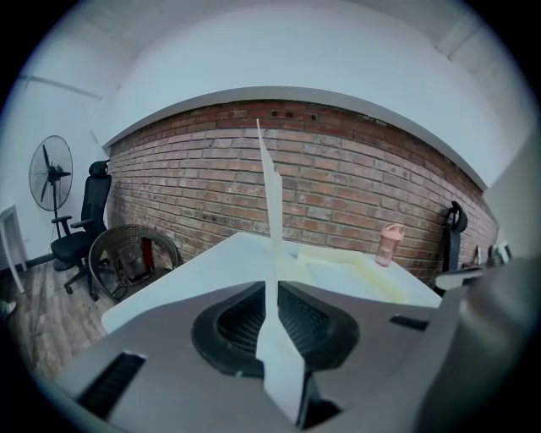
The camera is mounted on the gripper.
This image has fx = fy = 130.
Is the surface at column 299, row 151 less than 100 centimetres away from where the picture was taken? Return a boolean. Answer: True
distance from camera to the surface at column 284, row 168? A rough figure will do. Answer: 56 centimetres.
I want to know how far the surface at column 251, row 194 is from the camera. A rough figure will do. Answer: 60 centimetres.
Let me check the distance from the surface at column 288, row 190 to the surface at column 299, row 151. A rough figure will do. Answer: 19 centimetres.
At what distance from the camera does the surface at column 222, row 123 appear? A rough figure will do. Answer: 58 centimetres.
